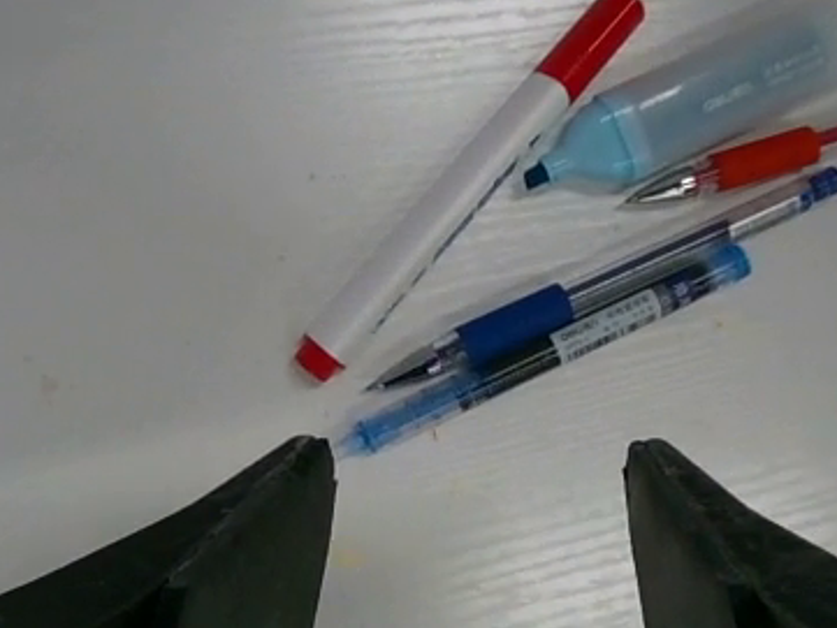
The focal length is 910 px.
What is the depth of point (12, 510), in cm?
21.0
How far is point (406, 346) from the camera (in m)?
0.23
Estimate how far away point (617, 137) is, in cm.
22.3
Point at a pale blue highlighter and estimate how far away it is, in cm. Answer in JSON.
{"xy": [715, 84], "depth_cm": 22.7}
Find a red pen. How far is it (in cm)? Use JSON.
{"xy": [833, 137], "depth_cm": 24.4}
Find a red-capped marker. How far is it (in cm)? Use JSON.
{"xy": [460, 184], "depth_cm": 22.2}
